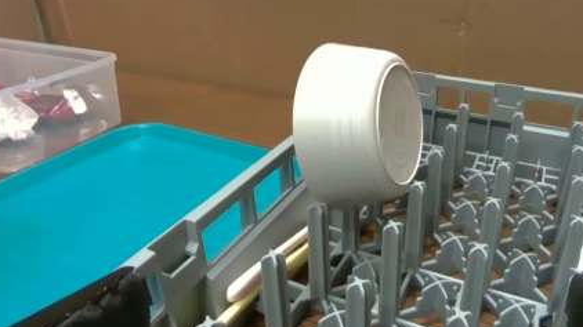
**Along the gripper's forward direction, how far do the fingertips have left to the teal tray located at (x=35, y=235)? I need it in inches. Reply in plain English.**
Approximately 9.9 inches.

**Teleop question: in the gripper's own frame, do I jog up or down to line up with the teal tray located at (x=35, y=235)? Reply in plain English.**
You'd move down.

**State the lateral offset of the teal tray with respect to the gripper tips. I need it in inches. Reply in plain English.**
11.6 inches left, more or less.

